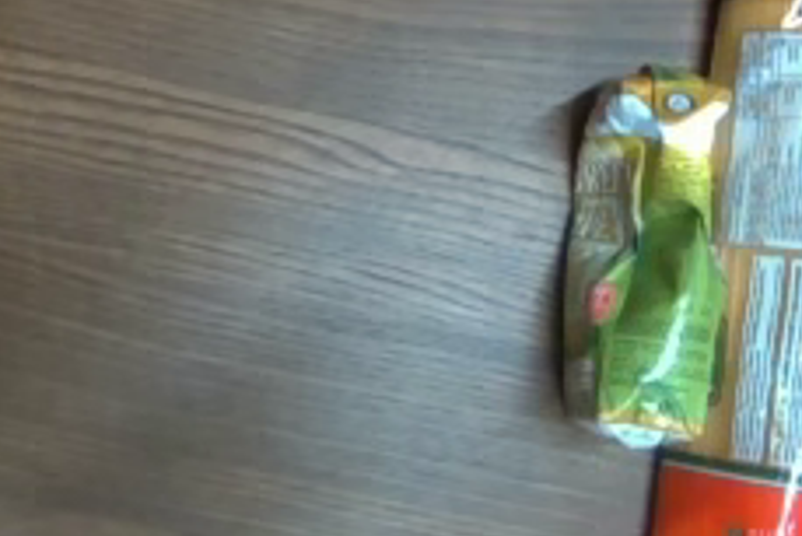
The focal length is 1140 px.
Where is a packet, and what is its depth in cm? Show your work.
Position in the image: (646, 292)
Opposite edges: (641, 446), (648, 68)
Apparent span = √((648 − 641)² + (446 − 68)²) = 378 px
Actual span ≈ 13.0 cm
Distance from the camera = focal length × actual span ÷ apparent span = 1140 × 13.0 ÷ 378 = 39.2 cm
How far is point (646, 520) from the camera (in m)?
0.438
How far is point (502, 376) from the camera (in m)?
0.437
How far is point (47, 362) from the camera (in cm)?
42.1
